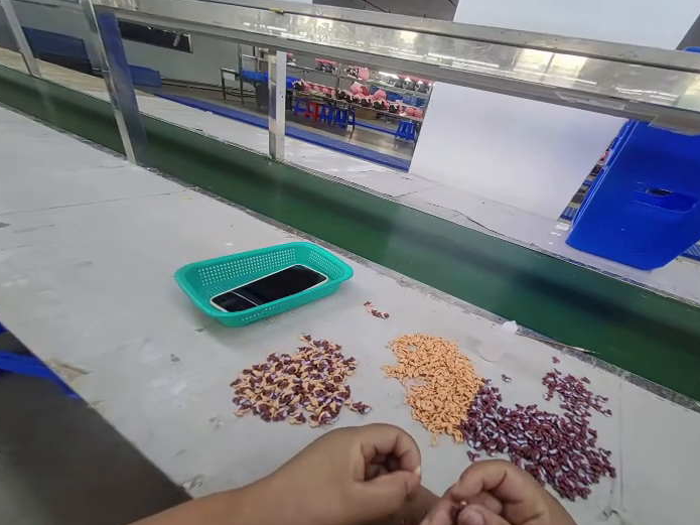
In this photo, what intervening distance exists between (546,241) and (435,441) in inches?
31.14

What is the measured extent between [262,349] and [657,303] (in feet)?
2.798

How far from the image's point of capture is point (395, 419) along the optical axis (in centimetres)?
36.4

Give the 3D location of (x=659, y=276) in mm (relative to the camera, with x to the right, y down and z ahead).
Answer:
(889, 58, 769)

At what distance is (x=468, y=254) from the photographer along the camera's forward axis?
0.722 metres

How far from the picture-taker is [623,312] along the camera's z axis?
58.2 centimetres

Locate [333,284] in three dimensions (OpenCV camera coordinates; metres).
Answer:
(-0.023, 0.046, 0.538)

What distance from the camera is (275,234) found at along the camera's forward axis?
711mm

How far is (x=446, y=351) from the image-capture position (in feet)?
1.430

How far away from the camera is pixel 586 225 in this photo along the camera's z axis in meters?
0.807

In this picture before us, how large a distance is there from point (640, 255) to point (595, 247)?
0.124 meters

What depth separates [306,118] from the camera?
559.2 centimetres

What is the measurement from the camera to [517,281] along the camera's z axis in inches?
25.51

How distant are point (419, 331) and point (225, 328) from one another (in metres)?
0.263

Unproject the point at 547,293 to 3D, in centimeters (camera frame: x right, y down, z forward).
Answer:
(41.8, 9.1, 62.0)

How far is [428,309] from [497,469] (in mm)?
326

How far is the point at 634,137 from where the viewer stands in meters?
0.611

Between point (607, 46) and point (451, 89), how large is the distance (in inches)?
41.90
